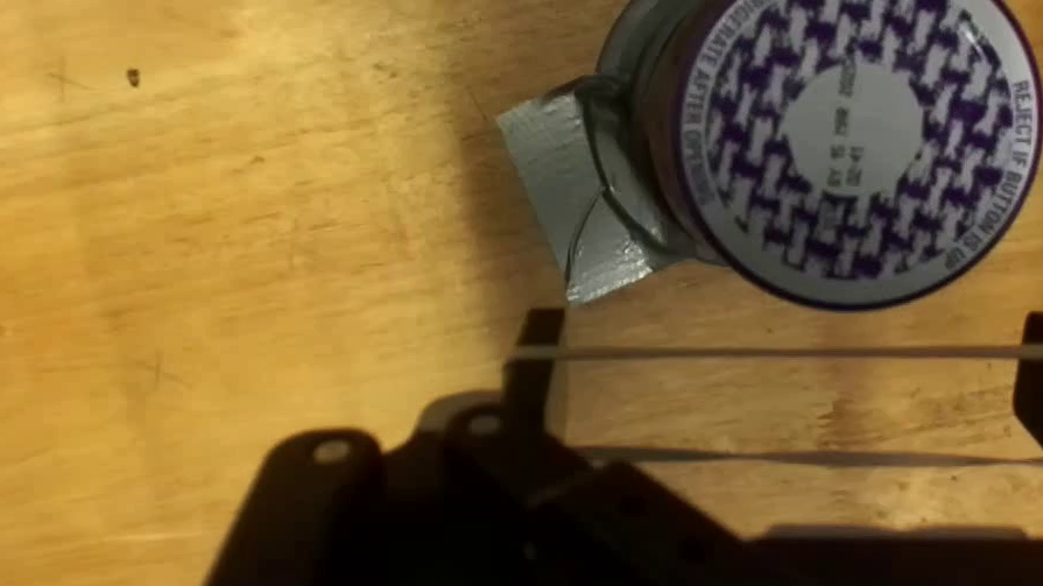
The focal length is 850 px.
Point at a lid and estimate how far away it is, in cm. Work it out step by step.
Location: (860, 122)
Opposite edges: (734, 0), (985, 252)
Span in pixels = √((985 − 734)² + (252 − 0)²) = 356 px
True span ≈ 6.4 cm
Distance from the camera = focal length × true span ÷ span in pixels = 850 × 6.4 ÷ 356 = 15.3 cm
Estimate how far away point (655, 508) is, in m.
0.091
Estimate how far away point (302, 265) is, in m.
0.292
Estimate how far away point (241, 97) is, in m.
0.283
